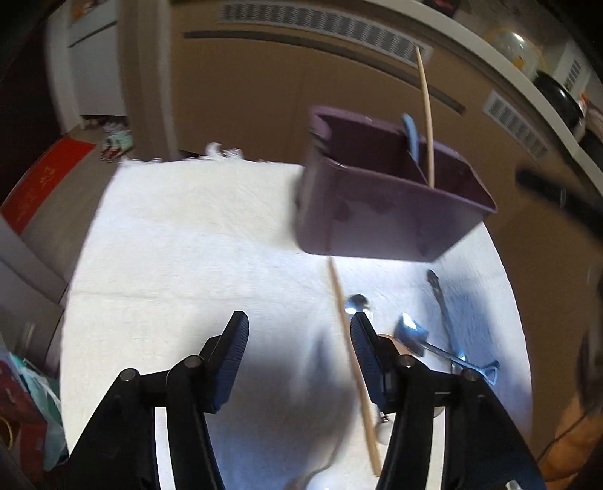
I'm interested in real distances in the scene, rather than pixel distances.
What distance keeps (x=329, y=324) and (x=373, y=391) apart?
0.375 feet

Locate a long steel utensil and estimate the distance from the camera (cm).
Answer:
(445, 313), 21.9 cm

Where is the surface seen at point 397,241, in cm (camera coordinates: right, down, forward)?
(9.2, -1.4, 20.7)

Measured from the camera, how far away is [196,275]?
0.187 metres

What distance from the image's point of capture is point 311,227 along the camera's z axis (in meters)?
0.191

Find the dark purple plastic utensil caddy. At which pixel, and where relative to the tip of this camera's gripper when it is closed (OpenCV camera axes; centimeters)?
(381, 211), offset (6.2, -6.9, 3.8)

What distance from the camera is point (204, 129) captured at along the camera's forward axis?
0.758 m

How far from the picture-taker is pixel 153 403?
60 mm

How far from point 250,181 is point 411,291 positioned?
216 mm

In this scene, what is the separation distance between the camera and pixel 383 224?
0.599 ft

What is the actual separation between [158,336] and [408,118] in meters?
0.288

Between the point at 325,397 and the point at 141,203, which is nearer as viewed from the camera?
the point at 325,397

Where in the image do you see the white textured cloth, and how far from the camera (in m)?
[181,241], 0.199 m

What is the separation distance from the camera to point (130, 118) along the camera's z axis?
0.603 m

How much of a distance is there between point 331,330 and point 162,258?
0.164 m

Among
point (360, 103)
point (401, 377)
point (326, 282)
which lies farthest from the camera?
point (360, 103)

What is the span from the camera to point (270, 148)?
30.08 inches

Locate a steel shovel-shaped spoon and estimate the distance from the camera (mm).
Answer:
(411, 334), 194 mm

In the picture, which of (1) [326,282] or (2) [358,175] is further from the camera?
(1) [326,282]

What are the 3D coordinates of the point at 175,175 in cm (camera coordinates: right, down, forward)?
(-15.0, -9.7, 23.8)

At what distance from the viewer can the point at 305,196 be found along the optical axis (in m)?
0.190

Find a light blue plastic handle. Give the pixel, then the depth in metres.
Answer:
(411, 136), 0.177 metres

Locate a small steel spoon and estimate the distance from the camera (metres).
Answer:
(358, 302), 0.205 metres
